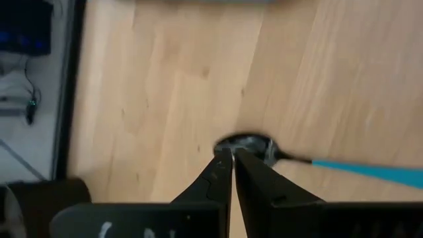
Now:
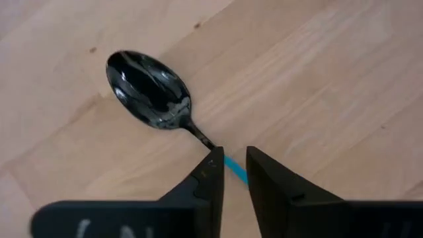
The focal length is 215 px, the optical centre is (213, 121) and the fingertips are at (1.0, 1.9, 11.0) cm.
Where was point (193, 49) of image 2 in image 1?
[251, 106]
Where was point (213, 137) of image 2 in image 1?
[304, 154]
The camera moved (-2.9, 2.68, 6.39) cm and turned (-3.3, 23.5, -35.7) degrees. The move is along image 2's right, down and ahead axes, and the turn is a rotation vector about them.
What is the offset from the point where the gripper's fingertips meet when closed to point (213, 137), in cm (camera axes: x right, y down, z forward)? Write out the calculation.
Match in image 1: (304, 154)
Lens distortion: small
Without the rotation = (304, 154) rotated by (3.3, -23.5, 35.7) degrees = (186, 158)
Shift in x = 186 - 213 = -27 px
Pixels from centre = 186 - 213 = -27 px
Depth = (focal length * move right - pixels from centre * move ahead) / shift = (215 * (-2.9) - (-27) * 6.39) / (-27) = (-623.5 - (-172.53)) / (-27) = -450.97 / (-27) = 16.7 cm
Right of the camera = (x - centre x) * depth / focal length = (213 - 213) * 16.7 / 215 = 0.0 cm
Down from the camera = (y - centre y) * depth / focal length = (137 - 121) * 16.7 / 215 = 1.2 cm
Offset = (right, down, depth) - fingertips = (0.0, 1.2, 16.7) - (1.0, 1.9, 11.0) = (-1.0, -0.7, 5.7) cm
If I closed now, would that point be between the fingertips? no
